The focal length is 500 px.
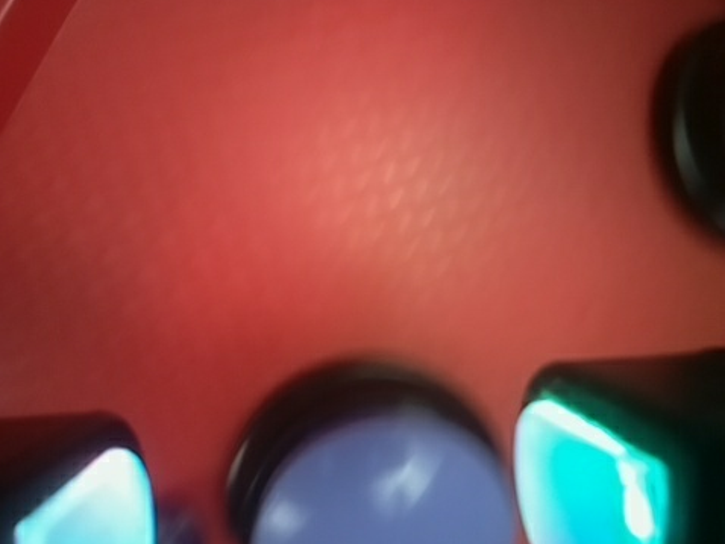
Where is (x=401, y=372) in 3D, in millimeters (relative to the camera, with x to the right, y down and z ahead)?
(12, 32, 160)

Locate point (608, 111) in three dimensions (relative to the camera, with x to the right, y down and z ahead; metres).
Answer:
(0.085, -0.055, 0.170)

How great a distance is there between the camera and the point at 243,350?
0.15m

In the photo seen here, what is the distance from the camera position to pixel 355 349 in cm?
15.7

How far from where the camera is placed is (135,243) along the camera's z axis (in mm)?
143

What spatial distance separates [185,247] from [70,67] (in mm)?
63

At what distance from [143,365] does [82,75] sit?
8.7 centimetres

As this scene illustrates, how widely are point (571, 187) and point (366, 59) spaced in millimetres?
80

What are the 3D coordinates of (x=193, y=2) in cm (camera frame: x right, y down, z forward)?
(-5.0, -8.1, 14.3)

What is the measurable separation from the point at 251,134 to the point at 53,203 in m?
0.06

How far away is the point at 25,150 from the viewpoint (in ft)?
0.45

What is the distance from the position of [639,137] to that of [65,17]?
18.9 cm

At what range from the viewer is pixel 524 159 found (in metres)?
0.17

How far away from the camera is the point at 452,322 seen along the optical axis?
163 millimetres

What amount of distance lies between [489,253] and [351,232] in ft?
0.15

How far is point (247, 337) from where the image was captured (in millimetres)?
150

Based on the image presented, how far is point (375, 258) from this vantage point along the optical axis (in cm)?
15.7

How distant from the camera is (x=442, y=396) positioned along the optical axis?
0.537ft
